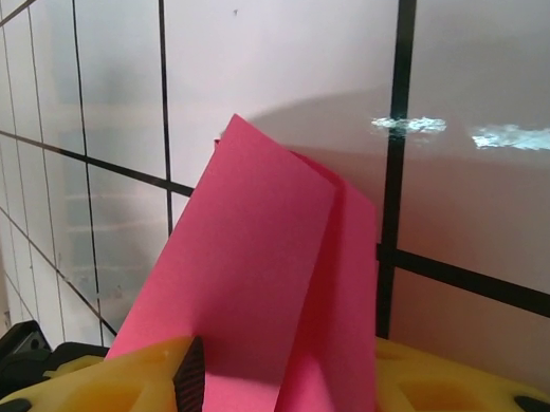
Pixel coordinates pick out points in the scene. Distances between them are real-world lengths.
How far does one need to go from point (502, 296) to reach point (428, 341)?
19 millimetres

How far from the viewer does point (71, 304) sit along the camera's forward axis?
312 millimetres

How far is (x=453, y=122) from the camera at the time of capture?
77 mm

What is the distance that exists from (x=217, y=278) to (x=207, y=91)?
6.8 centimetres

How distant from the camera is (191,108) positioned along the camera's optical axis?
5.61 inches

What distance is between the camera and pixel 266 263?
87mm

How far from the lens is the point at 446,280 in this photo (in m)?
0.083

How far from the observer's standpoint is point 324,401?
7.5 cm

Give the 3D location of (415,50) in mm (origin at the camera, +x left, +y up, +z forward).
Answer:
(-27, 30, 80)

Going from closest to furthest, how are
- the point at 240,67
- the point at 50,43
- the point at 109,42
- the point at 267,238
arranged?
1. the point at 267,238
2. the point at 240,67
3. the point at 109,42
4. the point at 50,43

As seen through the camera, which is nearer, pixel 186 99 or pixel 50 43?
pixel 186 99

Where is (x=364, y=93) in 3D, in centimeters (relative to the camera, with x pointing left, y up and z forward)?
(-1.9, 2.4, 9.0)

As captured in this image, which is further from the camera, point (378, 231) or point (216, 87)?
point (216, 87)

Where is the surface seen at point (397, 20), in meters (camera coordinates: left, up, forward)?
(-0.024, 0.036, 0.082)

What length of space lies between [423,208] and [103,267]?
206mm

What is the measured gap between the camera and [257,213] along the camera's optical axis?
9.0 cm

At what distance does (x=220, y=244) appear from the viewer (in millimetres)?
93

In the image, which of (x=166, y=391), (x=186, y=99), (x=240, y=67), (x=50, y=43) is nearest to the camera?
(x=166, y=391)

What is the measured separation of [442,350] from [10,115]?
17.13 inches

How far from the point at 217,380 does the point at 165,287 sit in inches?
0.96

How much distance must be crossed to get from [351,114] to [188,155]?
74 millimetres

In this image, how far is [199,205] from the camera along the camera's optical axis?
9.7 cm
